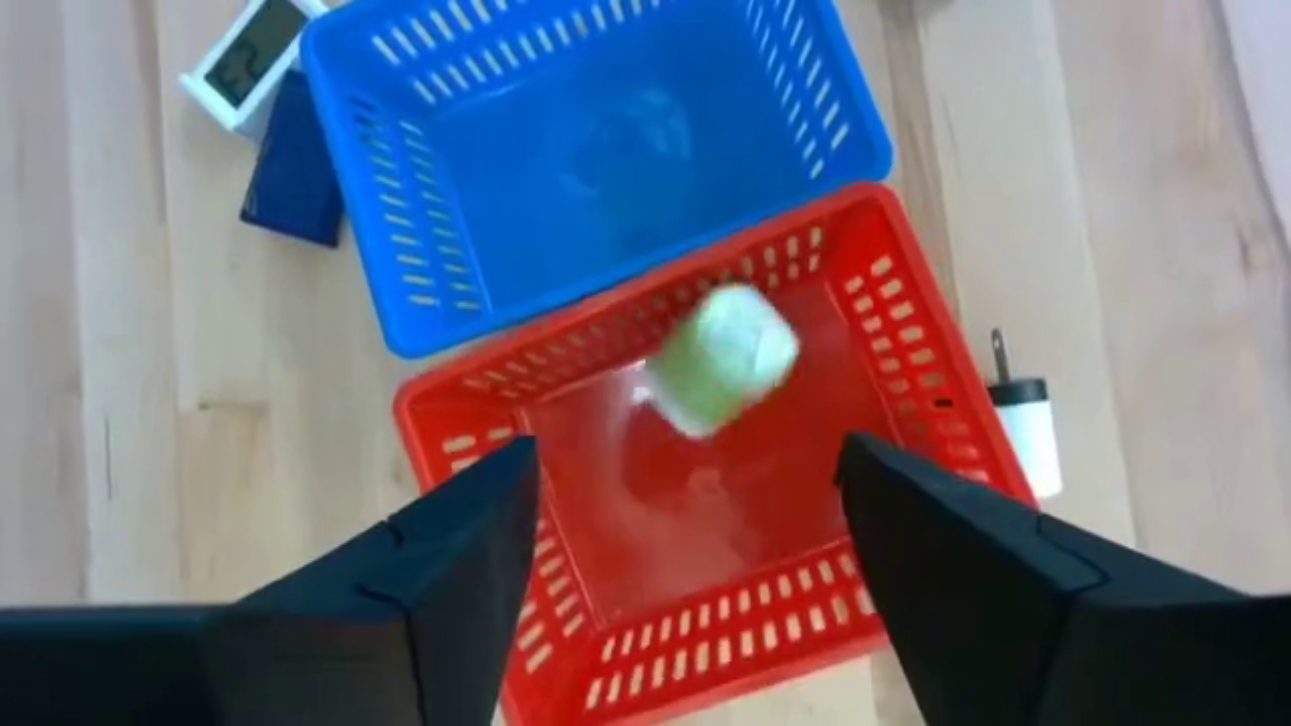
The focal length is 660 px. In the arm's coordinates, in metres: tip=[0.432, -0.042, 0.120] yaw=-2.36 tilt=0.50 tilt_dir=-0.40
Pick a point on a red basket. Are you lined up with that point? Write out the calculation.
Red basket: pixel (466, 406)
Going straight down, the gripper lands at: (747, 448)
Gap right in the picture ≈ -0.088 m
Gap up in the picture ≈ 0.015 m
Picture right, in the arm's axes = (cos(yaw), sin(yaw)) = (cos(-2.36), sin(-2.36)) = (-0.710, -0.704)
Picture up, in the arm's axes = (-sin(yaw), cos(yaw)) = (0.704, -0.710)
Move = gap right × picture right + gap up × picture up = -0.088 × (-0.710, -0.704) + 0.015 × (0.704, -0.710) = (0.073, 0.051) m
New position = tip + move = (0.432, -0.042) + (0.073, 0.051) = (0.505, 0.009) m
Length of the move = √(0.073² + 0.051²) = 0.089 m
Lined up (within 0.02 m)? 0.089 ≥ 0.02, so no
